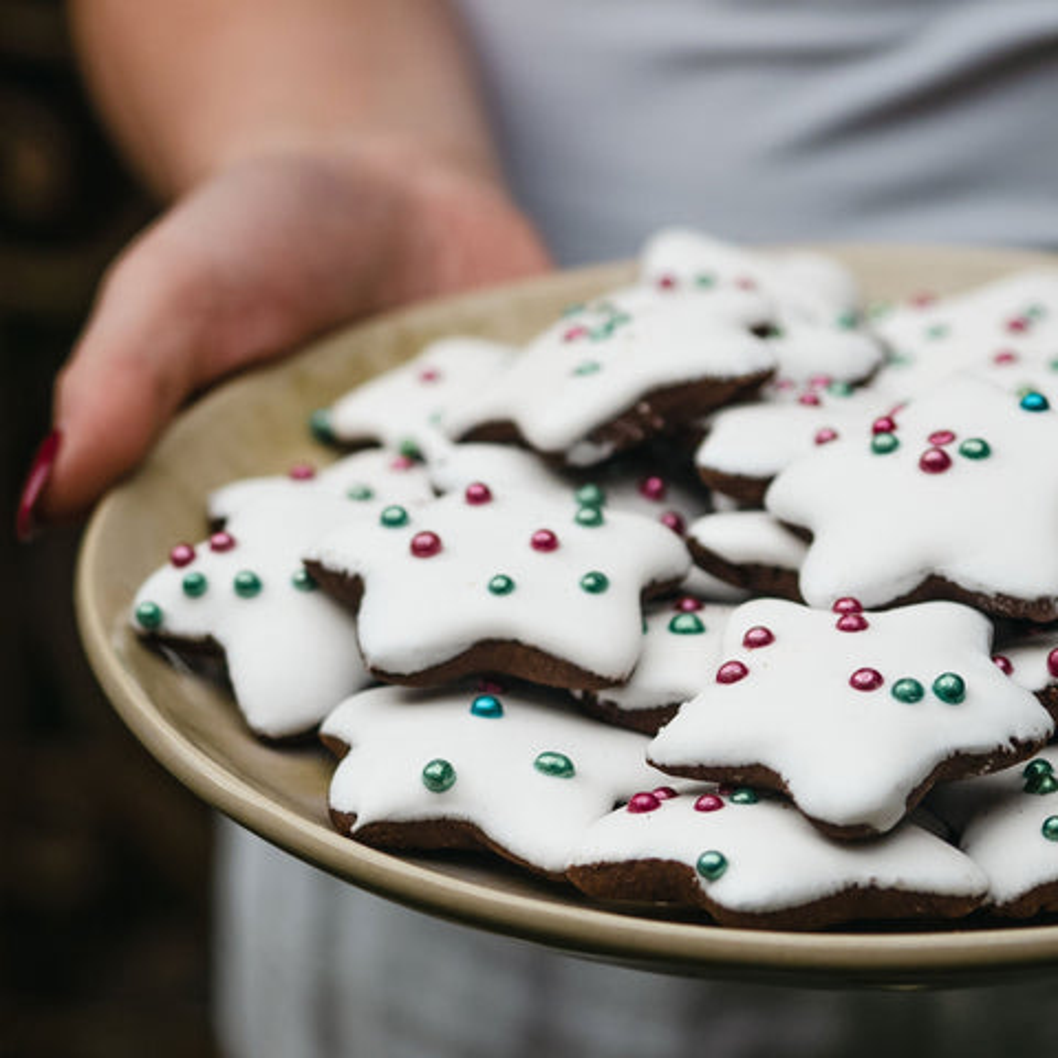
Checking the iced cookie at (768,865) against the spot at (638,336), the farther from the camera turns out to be the spot at (638,336).
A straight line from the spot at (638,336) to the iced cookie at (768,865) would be 14 centimetres long.
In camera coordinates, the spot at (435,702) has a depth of 42 centimetres.
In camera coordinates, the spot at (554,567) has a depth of 43 centimetres.
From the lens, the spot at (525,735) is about 42 centimetres away.
